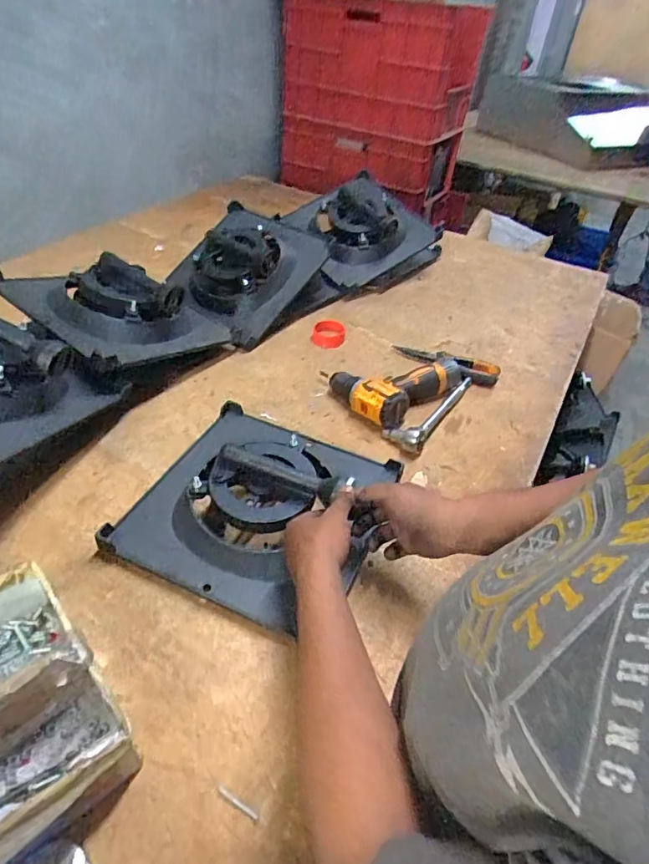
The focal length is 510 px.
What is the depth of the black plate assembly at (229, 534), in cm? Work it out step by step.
Opposite edges: (94, 537), (296, 629)
Real span across the line of sight: about 28.9 cm
Apparent span = sqrt((296 - 94)^2 + (629 - 537)^2) = 222 px
Distance = focal length * real span / apparent span = 510 * 28.9 / 222 = 66.4 cm
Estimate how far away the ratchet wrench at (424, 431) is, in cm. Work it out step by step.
Opposite edges: (384, 438), (471, 382)
Real span across the line of sight: about 17.7 cm
Apparent span = sqrt((471 - 384)^2 + (438 - 382)^2) = 103 px
Distance = focal length * real span / apparent span = 510 * 17.7 / 103 = 87.6 cm
